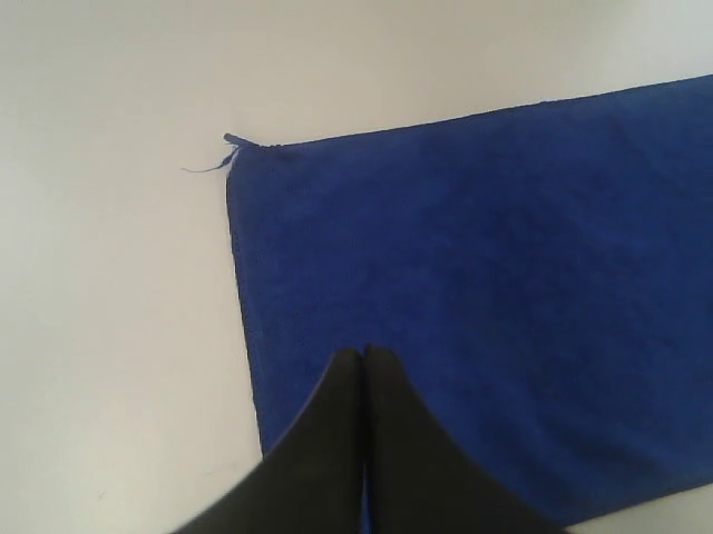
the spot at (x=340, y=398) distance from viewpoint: 9.2 centimeters
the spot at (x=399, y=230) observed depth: 39.2 centimeters
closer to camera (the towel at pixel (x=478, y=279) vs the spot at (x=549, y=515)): The spot at (x=549, y=515)
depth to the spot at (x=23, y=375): 33.6 centimeters
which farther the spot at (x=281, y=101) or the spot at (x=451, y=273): The spot at (x=281, y=101)
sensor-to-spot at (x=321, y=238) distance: 38.5 centimeters
